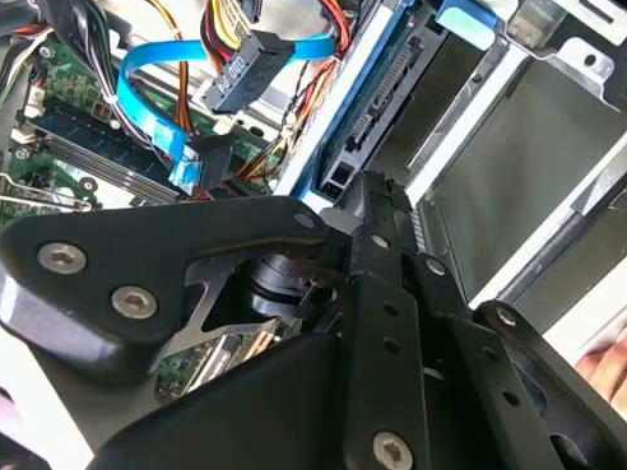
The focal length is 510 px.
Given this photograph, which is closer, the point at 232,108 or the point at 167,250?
the point at 167,250

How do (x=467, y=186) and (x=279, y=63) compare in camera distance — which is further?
(x=467, y=186)

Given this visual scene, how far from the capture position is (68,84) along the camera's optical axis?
0.30 m

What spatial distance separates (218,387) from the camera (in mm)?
69

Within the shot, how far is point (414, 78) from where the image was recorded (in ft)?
0.50

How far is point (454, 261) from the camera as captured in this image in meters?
0.26

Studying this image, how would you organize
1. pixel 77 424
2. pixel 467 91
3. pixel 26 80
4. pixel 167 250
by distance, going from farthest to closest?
pixel 26 80, pixel 467 91, pixel 167 250, pixel 77 424

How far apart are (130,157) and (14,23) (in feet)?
0.29

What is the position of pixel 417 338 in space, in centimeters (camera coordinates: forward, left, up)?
(8.7, -1.8, -1.8)

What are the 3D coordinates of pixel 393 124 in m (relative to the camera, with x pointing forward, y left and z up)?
(0.161, -0.026, 0.035)

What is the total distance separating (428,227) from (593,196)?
14.7 cm

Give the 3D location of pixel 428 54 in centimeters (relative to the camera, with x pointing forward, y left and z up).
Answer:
(14.8, -3.4, 5.4)

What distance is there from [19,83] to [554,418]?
33.3 cm

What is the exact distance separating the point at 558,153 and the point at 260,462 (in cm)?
19.1

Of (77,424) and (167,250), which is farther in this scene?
(167,250)

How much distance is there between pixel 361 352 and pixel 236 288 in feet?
0.13

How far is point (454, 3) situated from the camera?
0.13m

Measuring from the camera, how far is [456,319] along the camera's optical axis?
99mm

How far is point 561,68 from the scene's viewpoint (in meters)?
0.15

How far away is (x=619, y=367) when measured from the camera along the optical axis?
371mm

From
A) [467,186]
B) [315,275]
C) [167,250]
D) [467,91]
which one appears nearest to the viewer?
[167,250]

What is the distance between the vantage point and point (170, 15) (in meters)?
0.28
